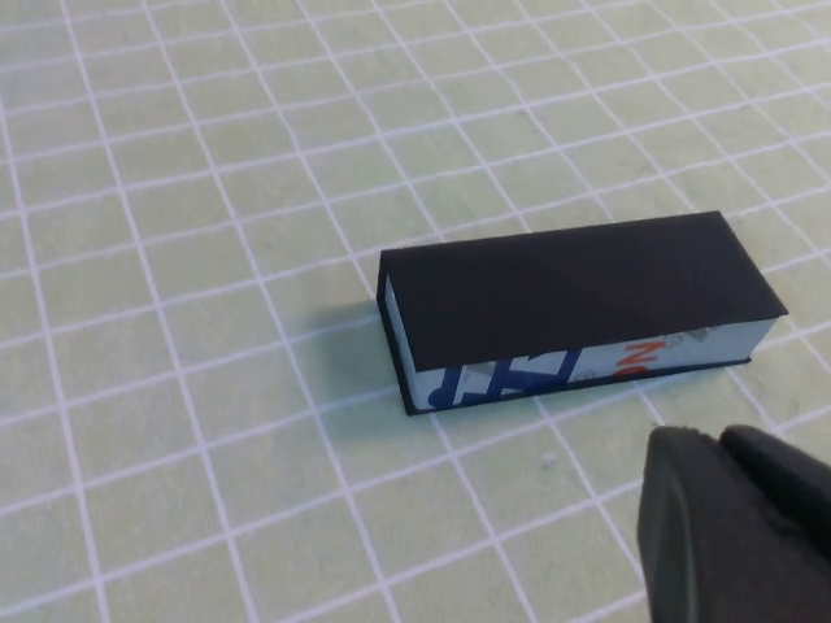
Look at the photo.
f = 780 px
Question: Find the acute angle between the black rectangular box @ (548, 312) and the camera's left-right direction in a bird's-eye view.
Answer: 13 deg

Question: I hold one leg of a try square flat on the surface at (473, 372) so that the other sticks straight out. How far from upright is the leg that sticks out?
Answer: 87 deg

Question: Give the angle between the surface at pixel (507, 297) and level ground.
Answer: 2 deg

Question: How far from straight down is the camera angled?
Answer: 39 deg

